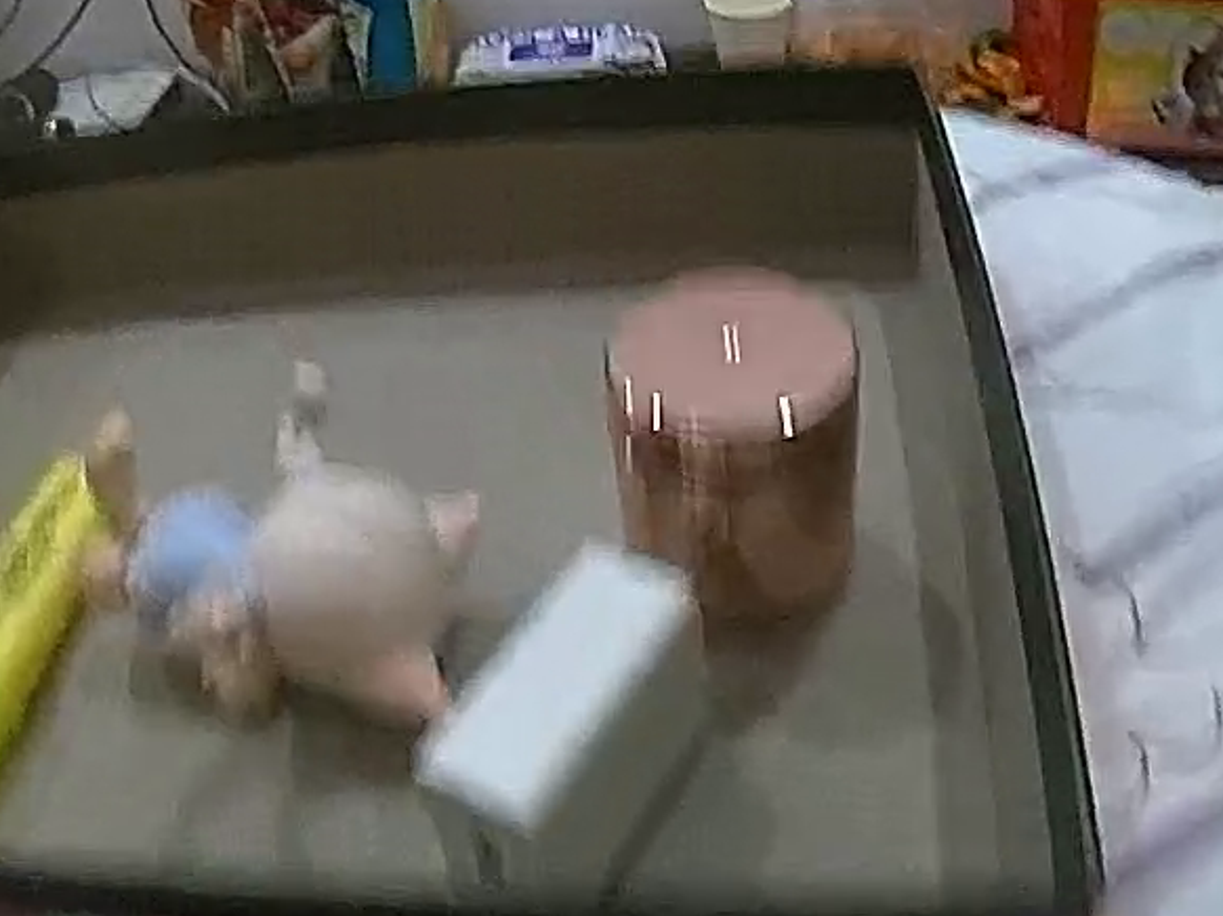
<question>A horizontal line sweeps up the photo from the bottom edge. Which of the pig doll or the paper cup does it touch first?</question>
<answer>The pig doll.</answer>
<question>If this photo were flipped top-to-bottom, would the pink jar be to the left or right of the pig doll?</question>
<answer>Right.</answer>
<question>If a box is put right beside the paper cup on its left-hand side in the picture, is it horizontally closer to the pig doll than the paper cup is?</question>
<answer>Yes.</answer>
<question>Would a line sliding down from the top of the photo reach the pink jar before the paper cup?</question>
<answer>No.</answer>
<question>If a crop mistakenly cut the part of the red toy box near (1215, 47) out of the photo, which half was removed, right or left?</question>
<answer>Right.</answer>
